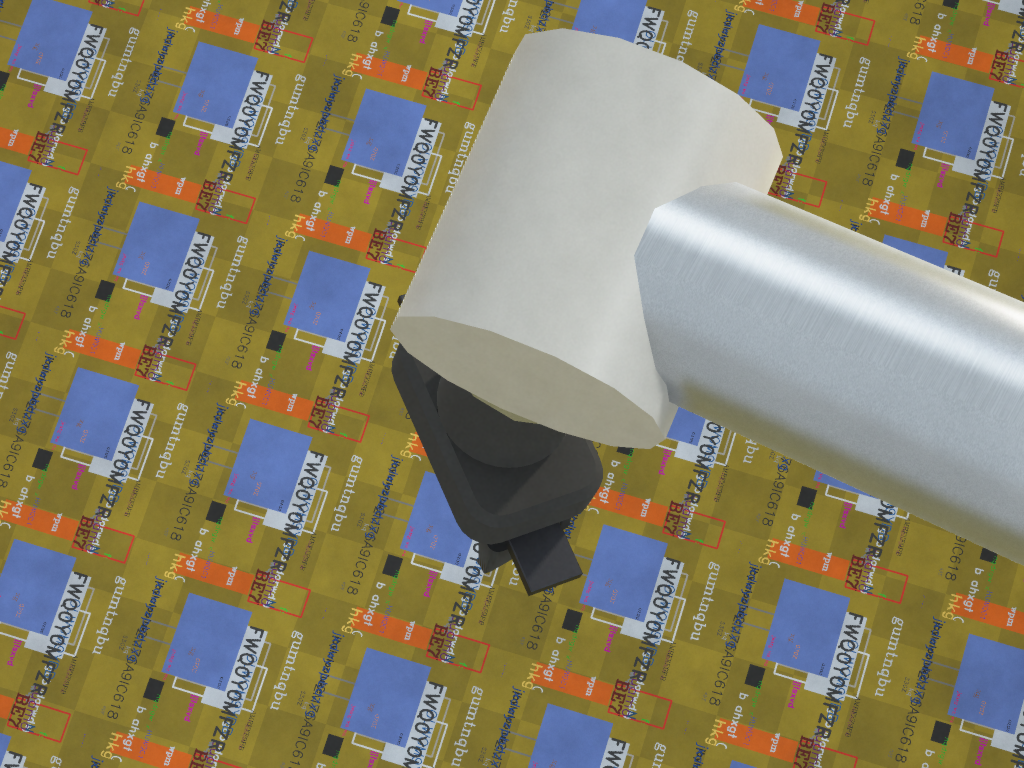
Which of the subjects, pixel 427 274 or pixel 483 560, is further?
pixel 483 560

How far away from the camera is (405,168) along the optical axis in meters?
2.148

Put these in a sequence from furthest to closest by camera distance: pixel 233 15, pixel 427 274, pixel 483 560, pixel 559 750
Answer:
pixel 233 15 > pixel 559 750 > pixel 483 560 > pixel 427 274

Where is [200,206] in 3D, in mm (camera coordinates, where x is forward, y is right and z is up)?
(2146, -267, 152)

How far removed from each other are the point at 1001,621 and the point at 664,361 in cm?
130.1

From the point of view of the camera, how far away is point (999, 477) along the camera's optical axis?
73.7 centimetres

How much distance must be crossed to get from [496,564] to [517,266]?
0.848 ft

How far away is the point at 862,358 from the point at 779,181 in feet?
4.574

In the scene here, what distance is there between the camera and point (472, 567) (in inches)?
80.87

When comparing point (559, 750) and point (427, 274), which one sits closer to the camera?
point (427, 274)

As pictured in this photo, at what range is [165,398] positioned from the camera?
6.897 feet

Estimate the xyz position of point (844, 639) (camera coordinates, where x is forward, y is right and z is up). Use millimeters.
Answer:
(2027, 269, -207)

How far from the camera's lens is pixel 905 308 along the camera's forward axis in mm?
757

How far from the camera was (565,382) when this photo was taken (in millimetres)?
796

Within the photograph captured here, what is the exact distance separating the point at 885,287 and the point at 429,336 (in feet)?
0.491

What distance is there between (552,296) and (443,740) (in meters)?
1.282

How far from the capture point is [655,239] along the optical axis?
2.573 feet

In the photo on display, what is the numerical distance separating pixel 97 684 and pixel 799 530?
1.925 ft

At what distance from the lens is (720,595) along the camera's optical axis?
2.040m

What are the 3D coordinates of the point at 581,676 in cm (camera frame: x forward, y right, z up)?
(202.7, 5.6, -23.7)

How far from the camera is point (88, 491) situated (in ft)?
6.836

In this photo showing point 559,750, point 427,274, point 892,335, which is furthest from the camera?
point 559,750
